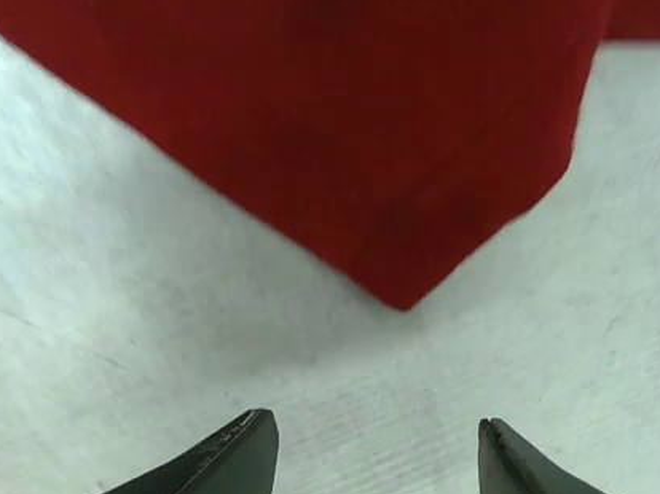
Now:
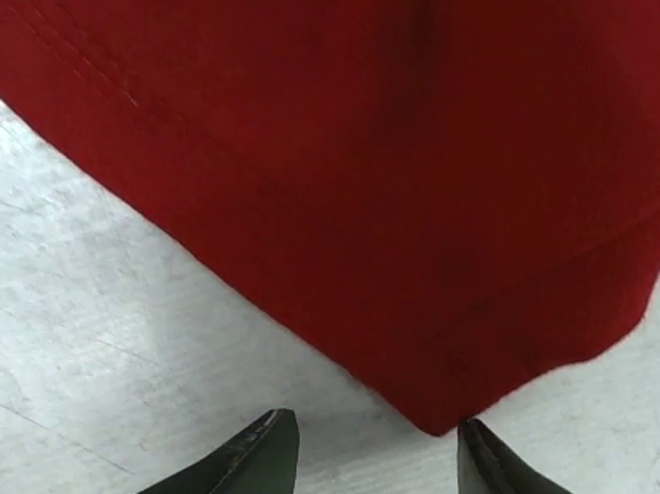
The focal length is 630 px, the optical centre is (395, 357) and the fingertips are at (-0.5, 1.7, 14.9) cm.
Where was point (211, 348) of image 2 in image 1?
[187, 242]
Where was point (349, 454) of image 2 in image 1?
[325, 339]
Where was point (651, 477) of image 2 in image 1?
[607, 346]
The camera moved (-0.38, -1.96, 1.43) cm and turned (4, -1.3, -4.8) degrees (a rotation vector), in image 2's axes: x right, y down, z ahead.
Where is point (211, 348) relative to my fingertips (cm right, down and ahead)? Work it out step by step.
In image 1: (187, 242)
Lens distortion: small
Corrected for the turn = (187, 242) rotated by (-4, 1.3, 4.8) degrees = (213, 272)
Parallax in y = 272 - 348 = -76 px
Pixels from centre = 272 - 357 = -85 px
Depth = (focal length * move down - pixels from centre * move ahead) / parallax = (630 * (-1.96) - (-85) * 1.43) / (-76) = (-1234.8 - (-121.55)) / (-76) = -1113.25 / (-76) = 14.6 cm
Right of the camera = (x - centre x) * depth / focal length = (211 - 395) * 14.6 / 630 = -4.3 cm
Down from the camera = (y - centre y) * depth / focal length = (348 - 357) * 14.6 / 630 = -0.2 cm
From the fingertips = (right, down, depth) - fingertips = (-4.3, -0.2, 14.6) - (-0.5, 1.7, 14.9) = (-3.8, -1.9, -0.3) cm
Is that point where the fingertips would close? maybe
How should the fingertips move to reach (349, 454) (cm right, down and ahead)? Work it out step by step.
In image 1: (325, 339)
Lens distortion: small
Corrected for the turn = (325, 339) rotated by (-4, 1.3, 4.8) degrees = (339, 378)
Parallax in y = 378 - 454 = -76 px
Pixels from centre = 378 - 357 = 21 px
Depth = (focal length * move down - pixels from centre * move ahead) / parallax = (630 * (-1.96) - 21 * 1.43) / (-76) = (-1234.8 - 30.03) / (-76) = -1264.83 / (-76) = 16.6 cm
Right of the camera = (x - centre x) * depth / focal length = (349 - 395) * 16.6 / 630 = -1.2 cm
Down from the camera = (y - centre y) * depth / focal length = (454 - 357) * 16.6 / 630 = 2.6 cm
From the fingertips = (right, down, depth) - fingertips = (-1.2, 2.6, 16.6) - (-0.5, 1.7, 14.9) = (-0.7, 0.9, 1.7) cm
Is that point where the fingertips would close? no
